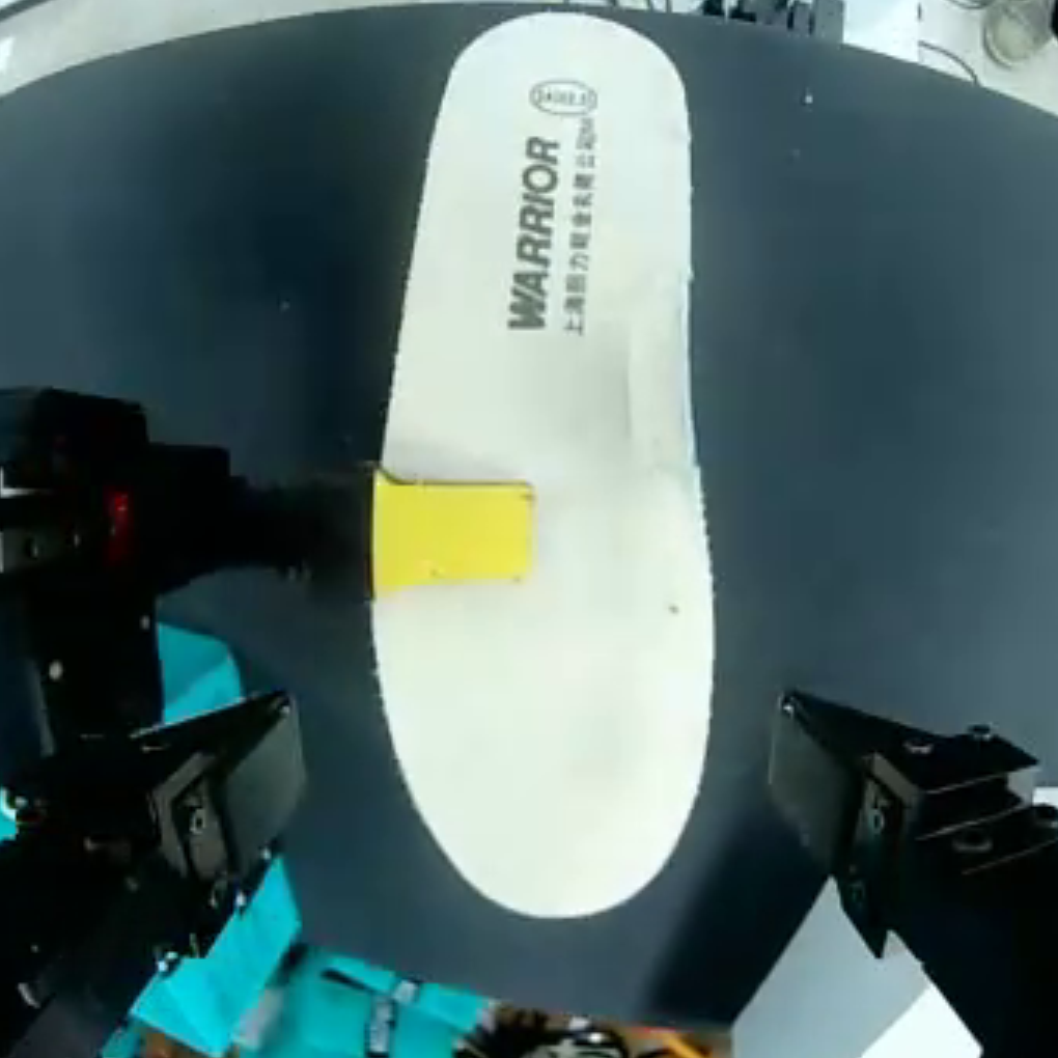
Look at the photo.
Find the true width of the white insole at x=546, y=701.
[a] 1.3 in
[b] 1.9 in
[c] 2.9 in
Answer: c
